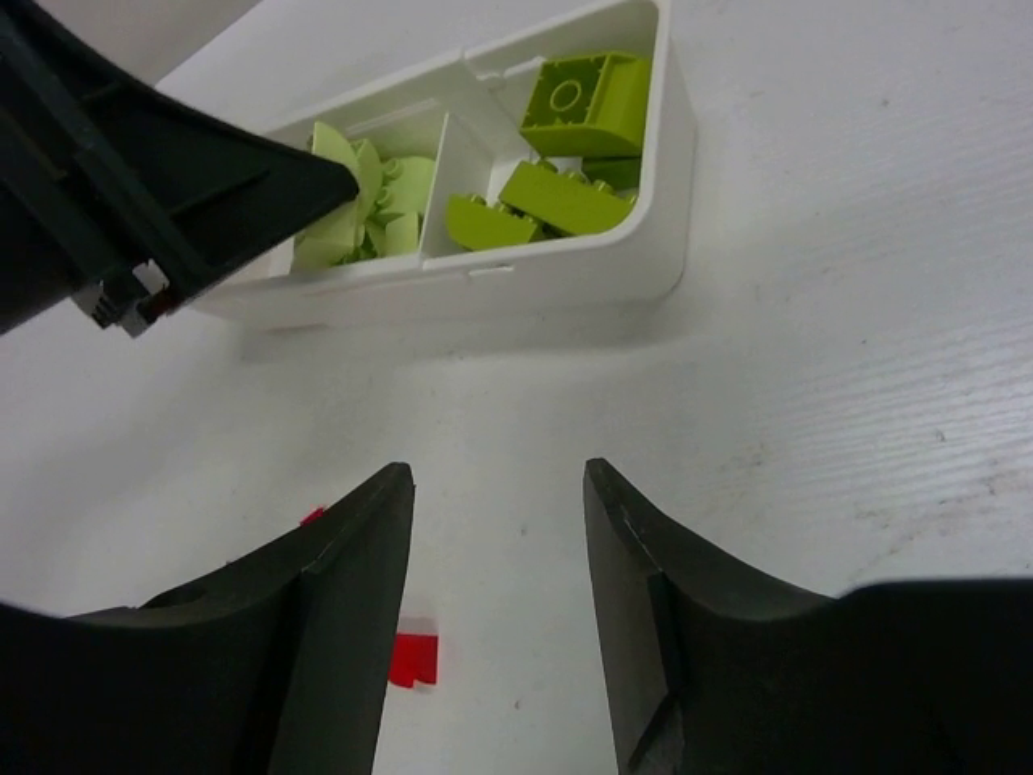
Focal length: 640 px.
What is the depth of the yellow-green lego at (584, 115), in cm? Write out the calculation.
Real span ~ 3.6 cm
Opposite edges: (583, 155), (586, 55)
Apparent span = sqrt((586 - 583)**2 + (155 - 55)**2) = 100 px
Depth = focal length * real span / apparent span = 640 * 3.6 / 100 = 23.0 cm
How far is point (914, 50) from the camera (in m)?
0.222
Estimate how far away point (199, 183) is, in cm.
21.2
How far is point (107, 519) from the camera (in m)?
0.431
